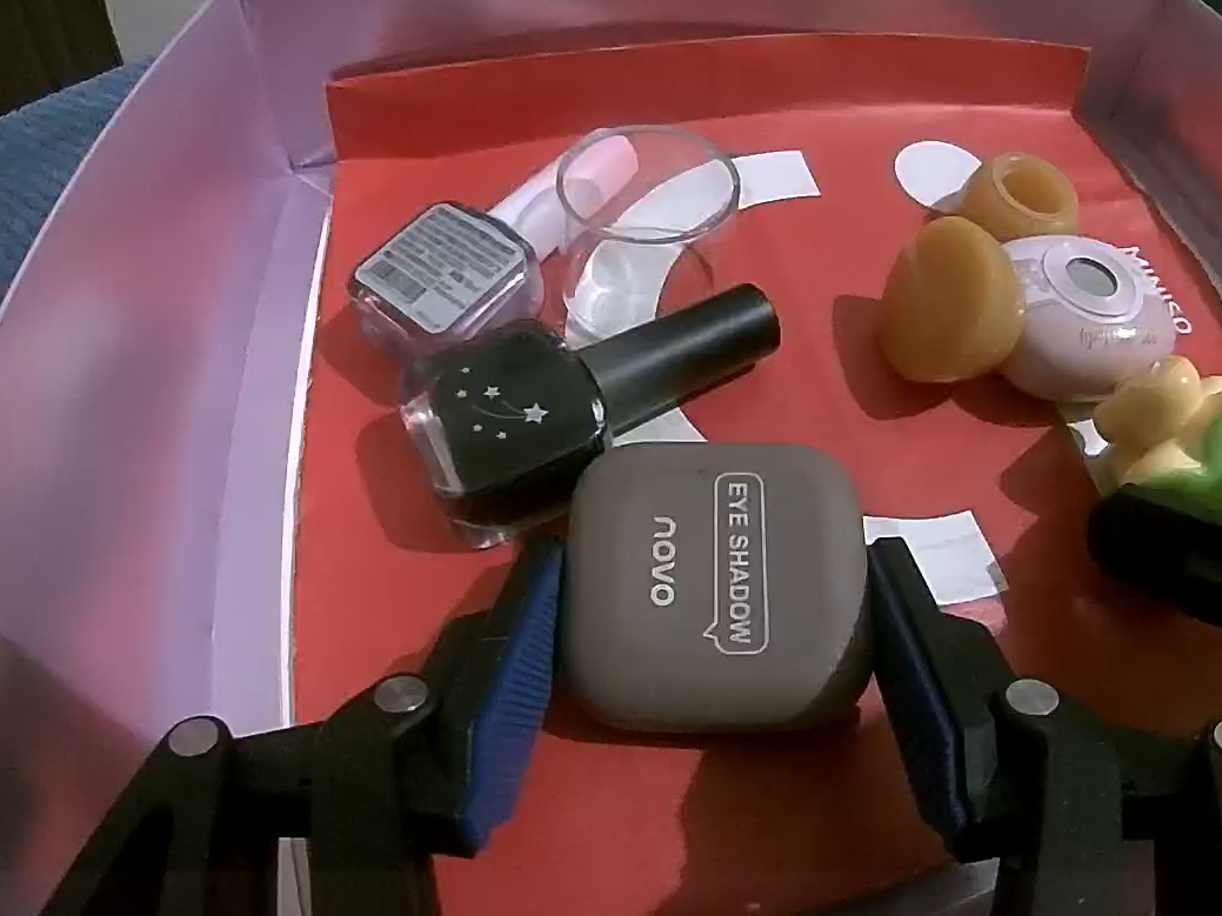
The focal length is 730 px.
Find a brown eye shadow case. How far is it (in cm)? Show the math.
Pixel: (713, 586)
Endpoints: (566, 589), (865, 589)
Apparent span = 865 - 566 = 299 px
Physical span ≈ 4.6 cm
Distance = focal length × physical span / apparent span = 730 × 4.6 / 299 = 11.2 cm
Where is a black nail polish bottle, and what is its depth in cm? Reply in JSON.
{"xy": [542, 421], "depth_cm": 12.5}
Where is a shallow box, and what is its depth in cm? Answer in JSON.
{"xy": [131, 350], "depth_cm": 10.1}
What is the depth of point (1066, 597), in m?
0.13
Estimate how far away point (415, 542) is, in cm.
12.7
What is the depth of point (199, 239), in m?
0.13
